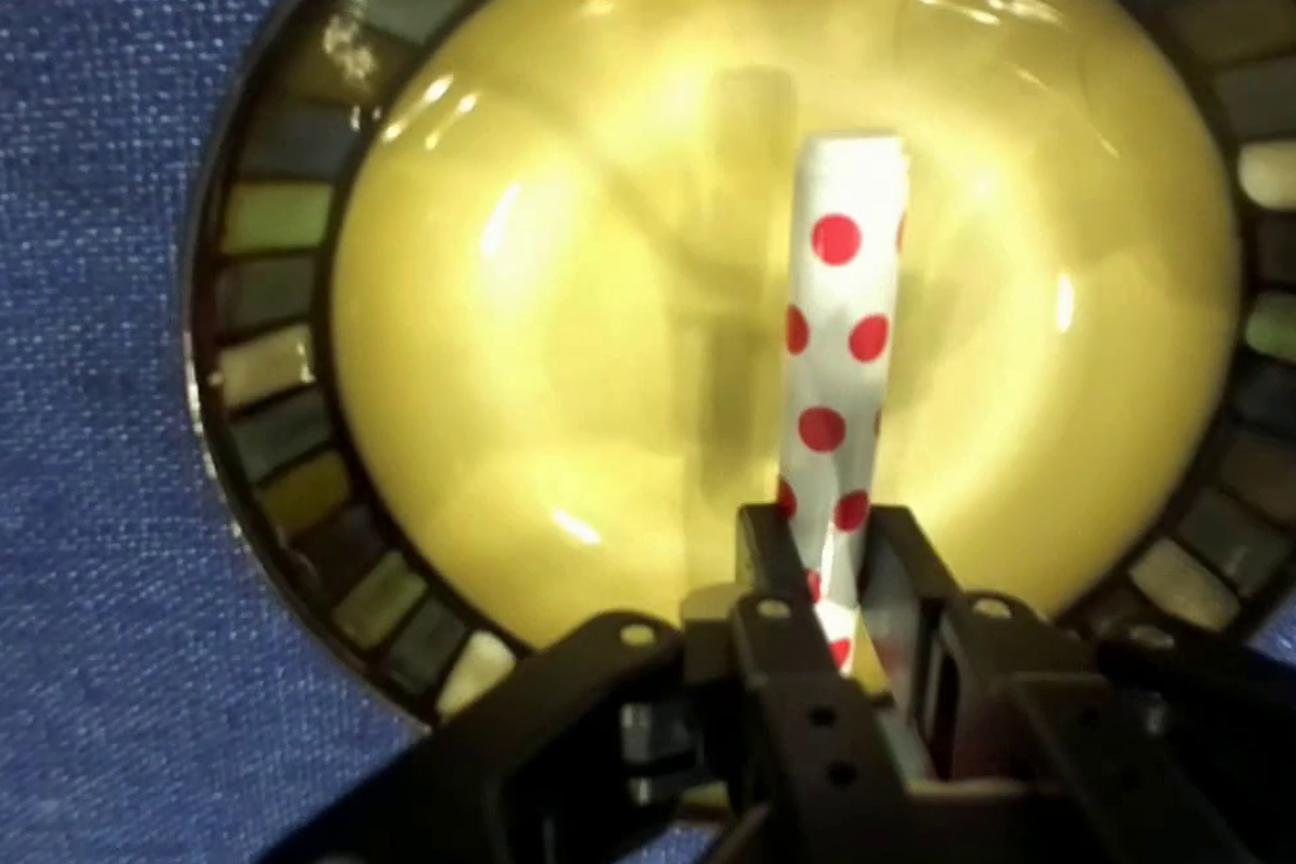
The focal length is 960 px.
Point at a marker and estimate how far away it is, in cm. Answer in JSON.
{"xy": [825, 375], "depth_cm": 15.8}
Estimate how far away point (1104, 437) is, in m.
0.199
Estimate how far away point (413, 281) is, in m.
0.168
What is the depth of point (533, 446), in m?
0.192
